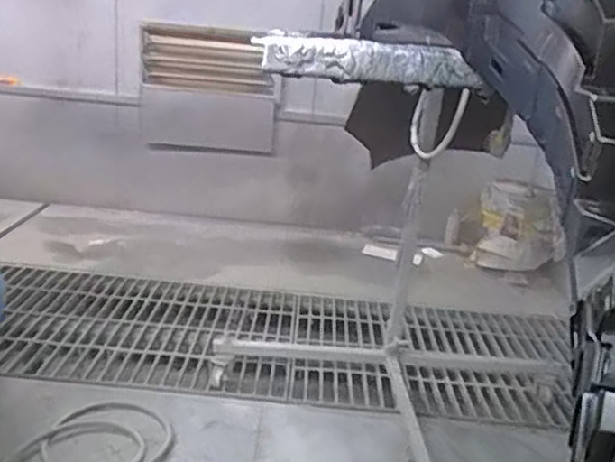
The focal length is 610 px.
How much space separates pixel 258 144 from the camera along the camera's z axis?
2599 mm

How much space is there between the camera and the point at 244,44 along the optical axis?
2.333m

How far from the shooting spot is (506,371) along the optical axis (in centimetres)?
183.1

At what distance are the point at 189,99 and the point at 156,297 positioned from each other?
89.8cm

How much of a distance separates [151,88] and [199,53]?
0.263m

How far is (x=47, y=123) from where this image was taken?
2.615 meters

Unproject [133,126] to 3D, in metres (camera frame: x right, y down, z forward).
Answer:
(-0.738, -0.443, 2.600)

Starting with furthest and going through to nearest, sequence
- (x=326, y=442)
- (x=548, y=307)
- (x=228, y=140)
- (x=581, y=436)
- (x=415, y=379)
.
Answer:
(x=228, y=140) > (x=548, y=307) > (x=415, y=379) > (x=326, y=442) > (x=581, y=436)

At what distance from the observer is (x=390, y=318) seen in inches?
82.33

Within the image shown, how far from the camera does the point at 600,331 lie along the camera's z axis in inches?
12.27

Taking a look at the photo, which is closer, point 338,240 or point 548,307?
point 548,307

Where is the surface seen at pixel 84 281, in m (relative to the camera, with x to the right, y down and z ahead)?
(-0.796, 0.178, 2.181)

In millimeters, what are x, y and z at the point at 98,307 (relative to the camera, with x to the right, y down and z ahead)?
(-698, 255, 2045)

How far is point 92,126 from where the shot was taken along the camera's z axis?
2.623 meters

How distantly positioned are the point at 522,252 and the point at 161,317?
1.417 metres

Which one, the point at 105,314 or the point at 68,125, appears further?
the point at 68,125

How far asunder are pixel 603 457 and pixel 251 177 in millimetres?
2407

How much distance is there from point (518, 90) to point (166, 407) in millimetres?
1321

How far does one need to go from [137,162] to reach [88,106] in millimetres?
308

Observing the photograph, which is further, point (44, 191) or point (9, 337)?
point (44, 191)

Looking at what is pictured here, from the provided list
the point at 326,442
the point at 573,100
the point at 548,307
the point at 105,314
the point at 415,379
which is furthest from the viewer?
the point at 548,307

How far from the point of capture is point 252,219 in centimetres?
263.5

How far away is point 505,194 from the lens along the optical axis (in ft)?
7.770
